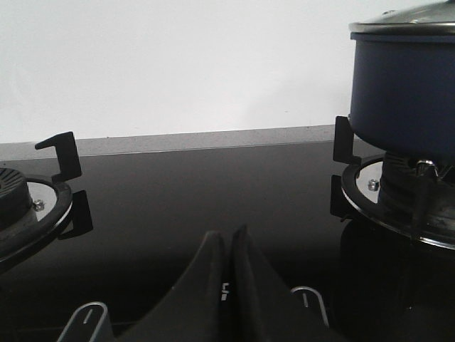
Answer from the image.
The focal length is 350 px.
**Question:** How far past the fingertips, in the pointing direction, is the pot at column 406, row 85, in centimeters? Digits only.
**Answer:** 14.4

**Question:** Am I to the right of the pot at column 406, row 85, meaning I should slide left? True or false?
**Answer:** False

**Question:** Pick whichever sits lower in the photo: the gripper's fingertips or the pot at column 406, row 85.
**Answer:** The gripper's fingertips

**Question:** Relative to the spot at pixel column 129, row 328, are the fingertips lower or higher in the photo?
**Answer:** Higher

